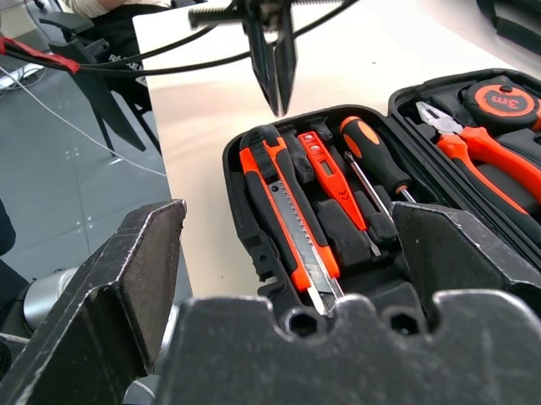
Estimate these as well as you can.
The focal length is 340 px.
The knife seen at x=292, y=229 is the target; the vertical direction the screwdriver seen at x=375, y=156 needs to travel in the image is down.
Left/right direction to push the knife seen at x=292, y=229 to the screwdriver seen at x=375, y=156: right.
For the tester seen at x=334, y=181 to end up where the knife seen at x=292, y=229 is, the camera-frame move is 3.3cm to the left, 3.2cm down and 2.6cm back.
